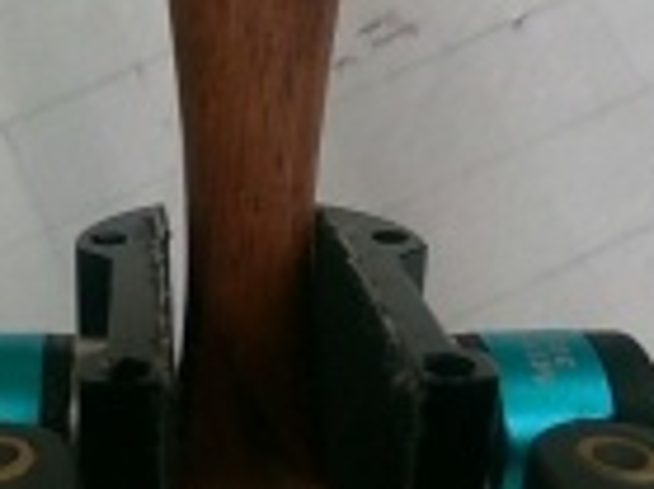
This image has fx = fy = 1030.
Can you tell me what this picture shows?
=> A long brown wooden piece sits between the two black jaws of a gripper with teal parts, above a pale surface marked with lines.
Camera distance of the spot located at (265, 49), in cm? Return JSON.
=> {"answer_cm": 9.1}
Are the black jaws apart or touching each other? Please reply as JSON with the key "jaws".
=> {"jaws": "apart"}
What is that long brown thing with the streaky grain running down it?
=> A wooden handle or similar piece of wood
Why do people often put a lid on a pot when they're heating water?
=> A lid keeps the heat in, so the water boils sooner.
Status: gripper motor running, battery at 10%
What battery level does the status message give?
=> 10%
